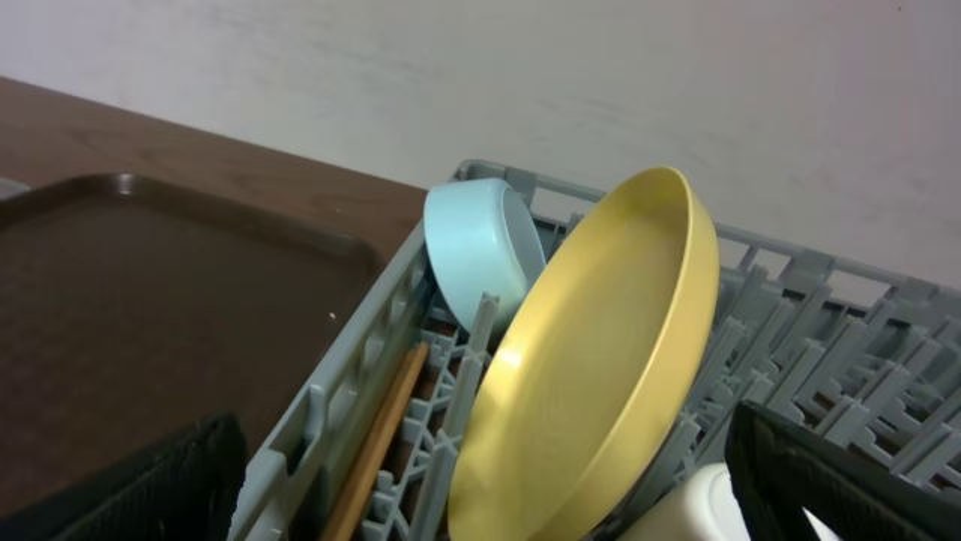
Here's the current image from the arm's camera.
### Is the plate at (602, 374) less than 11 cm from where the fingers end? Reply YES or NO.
NO.

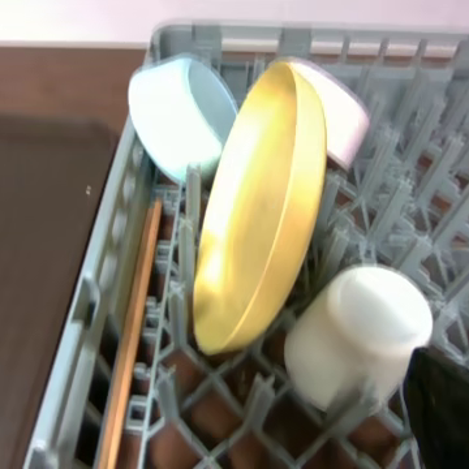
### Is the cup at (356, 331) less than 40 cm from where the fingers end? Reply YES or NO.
YES.

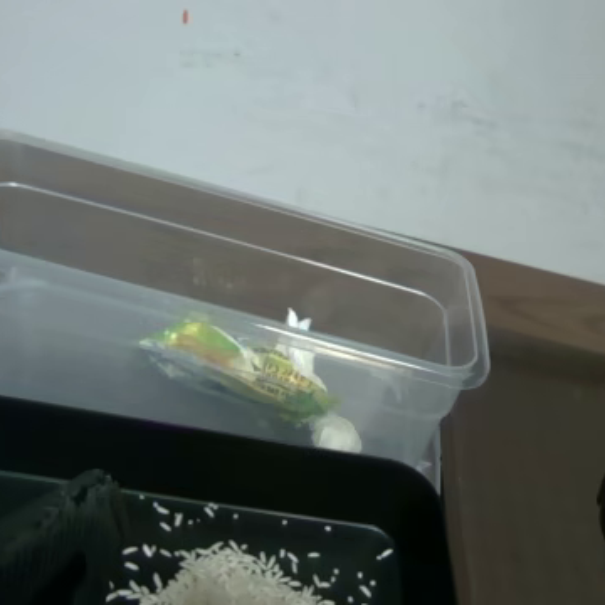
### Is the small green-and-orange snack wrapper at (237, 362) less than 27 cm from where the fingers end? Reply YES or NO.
YES.

